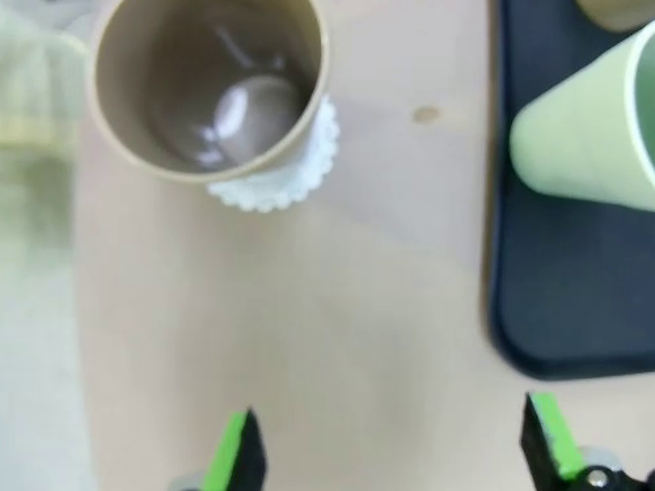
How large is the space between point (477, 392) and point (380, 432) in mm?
75

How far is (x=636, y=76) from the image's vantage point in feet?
0.650

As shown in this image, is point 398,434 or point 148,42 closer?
point 148,42

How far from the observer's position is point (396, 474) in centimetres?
32.6

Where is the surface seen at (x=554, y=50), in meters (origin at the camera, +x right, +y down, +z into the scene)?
(0.159, -0.139, 0.292)

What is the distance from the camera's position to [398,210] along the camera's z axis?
0.306 metres

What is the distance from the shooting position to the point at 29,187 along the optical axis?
0.450m

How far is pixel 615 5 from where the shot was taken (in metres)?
0.256

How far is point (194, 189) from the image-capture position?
0.304 meters

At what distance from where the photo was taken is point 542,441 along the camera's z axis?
0.347 feet

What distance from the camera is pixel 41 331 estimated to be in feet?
4.479

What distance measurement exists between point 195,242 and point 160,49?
5.81 inches

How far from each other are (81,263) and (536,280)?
0.320 m

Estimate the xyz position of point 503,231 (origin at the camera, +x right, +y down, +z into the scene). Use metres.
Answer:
(0.117, -0.010, 0.304)

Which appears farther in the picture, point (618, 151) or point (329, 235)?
point (329, 235)

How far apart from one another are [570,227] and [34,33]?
58.7 centimetres

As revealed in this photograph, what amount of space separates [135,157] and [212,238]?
162mm

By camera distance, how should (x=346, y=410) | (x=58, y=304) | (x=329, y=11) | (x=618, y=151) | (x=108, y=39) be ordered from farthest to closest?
1. (x=58, y=304)
2. (x=346, y=410)
3. (x=329, y=11)
4. (x=618, y=151)
5. (x=108, y=39)

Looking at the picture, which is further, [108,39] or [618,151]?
[618,151]

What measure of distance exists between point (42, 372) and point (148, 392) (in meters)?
1.390

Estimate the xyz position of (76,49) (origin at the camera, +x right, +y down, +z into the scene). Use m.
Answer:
(-0.344, -0.267, 0.552)

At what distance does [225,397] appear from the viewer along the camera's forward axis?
318mm

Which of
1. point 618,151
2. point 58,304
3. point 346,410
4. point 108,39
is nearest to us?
point 108,39
